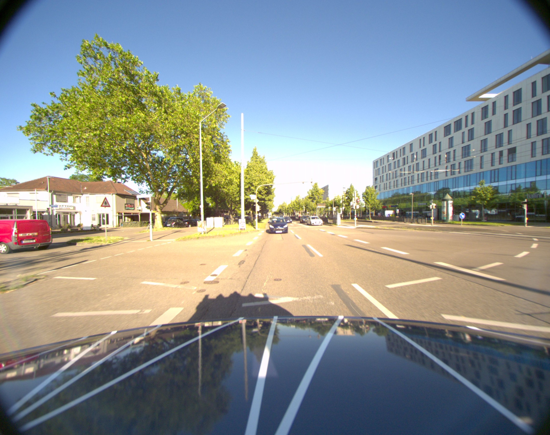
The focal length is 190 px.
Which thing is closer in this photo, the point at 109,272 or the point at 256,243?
the point at 109,272

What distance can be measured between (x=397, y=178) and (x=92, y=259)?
268 feet

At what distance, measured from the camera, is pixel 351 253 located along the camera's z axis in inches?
322

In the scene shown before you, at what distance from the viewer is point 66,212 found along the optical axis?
37.7 metres

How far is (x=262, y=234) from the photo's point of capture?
715 inches

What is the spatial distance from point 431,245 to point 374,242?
260cm

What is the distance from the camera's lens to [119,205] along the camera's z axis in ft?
124

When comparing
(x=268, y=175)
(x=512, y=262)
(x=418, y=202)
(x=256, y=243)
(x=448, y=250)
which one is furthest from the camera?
(x=418, y=202)

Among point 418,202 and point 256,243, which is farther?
point 418,202

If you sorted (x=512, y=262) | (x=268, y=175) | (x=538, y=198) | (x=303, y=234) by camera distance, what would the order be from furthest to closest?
1. (x=538, y=198)
2. (x=268, y=175)
3. (x=303, y=234)
4. (x=512, y=262)

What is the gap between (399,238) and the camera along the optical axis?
1232 centimetres

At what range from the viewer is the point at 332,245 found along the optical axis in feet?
34.6

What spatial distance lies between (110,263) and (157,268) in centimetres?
261

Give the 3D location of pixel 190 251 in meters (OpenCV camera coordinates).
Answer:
(-4.40, 1.64, 9.89)

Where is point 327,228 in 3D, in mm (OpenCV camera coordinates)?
(6084, 998, 22718)

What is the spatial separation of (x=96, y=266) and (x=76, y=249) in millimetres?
7245

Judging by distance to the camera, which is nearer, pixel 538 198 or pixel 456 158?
pixel 538 198

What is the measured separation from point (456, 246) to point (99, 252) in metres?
18.2

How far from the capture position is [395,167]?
7098 cm

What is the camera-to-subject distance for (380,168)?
79481 mm

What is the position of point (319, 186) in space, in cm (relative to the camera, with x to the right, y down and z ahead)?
(882, -667, 3944)

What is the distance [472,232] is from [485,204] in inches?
1015

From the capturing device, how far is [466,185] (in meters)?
45.3
